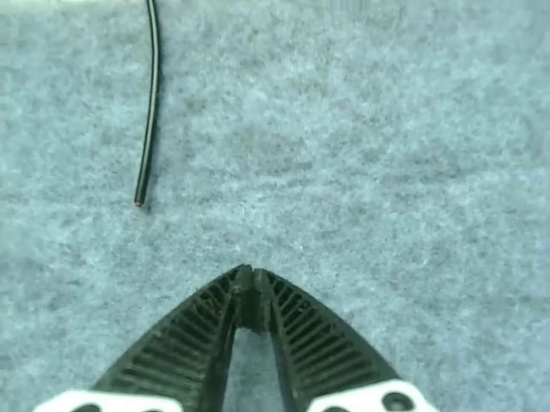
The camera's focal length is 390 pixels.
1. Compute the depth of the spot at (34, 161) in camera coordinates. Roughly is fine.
14 cm
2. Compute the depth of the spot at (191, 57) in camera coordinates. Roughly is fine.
14 cm
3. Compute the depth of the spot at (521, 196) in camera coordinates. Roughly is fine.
13 cm
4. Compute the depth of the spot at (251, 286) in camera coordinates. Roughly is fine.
11 cm
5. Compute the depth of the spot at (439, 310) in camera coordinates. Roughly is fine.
13 cm
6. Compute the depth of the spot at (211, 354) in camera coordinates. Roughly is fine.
9 cm
